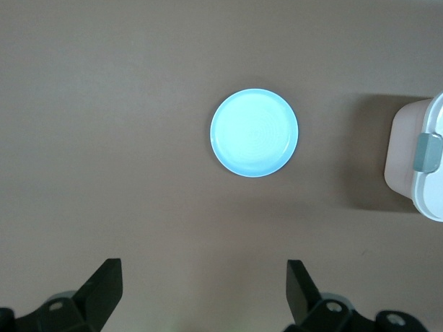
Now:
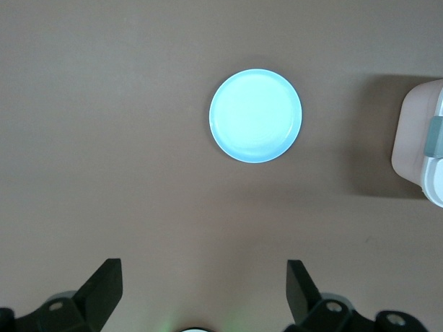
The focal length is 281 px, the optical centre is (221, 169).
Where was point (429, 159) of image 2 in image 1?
[418, 174]
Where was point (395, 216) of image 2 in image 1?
[389, 229]
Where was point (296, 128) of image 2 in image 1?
[293, 144]
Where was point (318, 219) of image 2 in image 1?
[315, 232]
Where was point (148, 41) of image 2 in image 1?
[153, 62]
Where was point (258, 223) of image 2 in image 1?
[257, 236]
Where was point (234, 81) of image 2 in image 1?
[234, 99]
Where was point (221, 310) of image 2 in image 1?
[220, 323]
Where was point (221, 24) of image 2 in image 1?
[222, 47]
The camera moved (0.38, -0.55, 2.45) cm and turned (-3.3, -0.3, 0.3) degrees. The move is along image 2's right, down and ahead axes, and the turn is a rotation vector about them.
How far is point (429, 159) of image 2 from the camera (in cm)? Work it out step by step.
In image 1: (418, 174)
Lens distortion: small
With the camera's turn undone = (418, 174) rotated by (3.3, 0.3, -0.3) degrees = (420, 157)
Disparity in x = 420 - 429 = -9 px, too small to triangulate
Depth by eye ≈ 44.6 cm
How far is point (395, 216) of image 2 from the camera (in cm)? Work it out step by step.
In image 1: (389, 229)
Lens distortion: small
With the camera's turn undone = (389, 229) rotated by (3.3, 0.3, -0.3) degrees = (390, 212)
Disparity in x = 390 - 395 = -5 px, too small to triangulate
Depth by eye ≈ 62.5 cm
